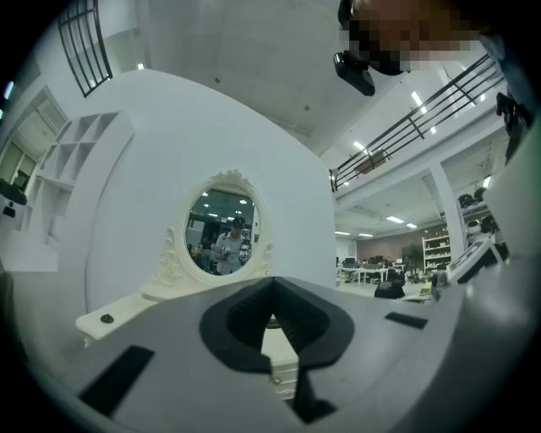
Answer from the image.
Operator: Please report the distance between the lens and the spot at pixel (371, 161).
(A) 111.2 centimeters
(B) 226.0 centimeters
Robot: (B)
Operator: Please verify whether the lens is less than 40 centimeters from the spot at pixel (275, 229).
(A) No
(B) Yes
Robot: (A)
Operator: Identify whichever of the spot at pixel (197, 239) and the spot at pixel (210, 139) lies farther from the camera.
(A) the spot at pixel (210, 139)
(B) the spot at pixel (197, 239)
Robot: (A)
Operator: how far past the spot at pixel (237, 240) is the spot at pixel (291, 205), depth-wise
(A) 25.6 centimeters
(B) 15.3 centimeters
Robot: (B)
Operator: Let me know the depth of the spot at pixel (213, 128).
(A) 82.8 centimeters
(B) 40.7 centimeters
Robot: (A)
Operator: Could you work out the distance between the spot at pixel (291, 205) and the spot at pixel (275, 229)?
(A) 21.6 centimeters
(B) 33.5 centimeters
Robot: (A)
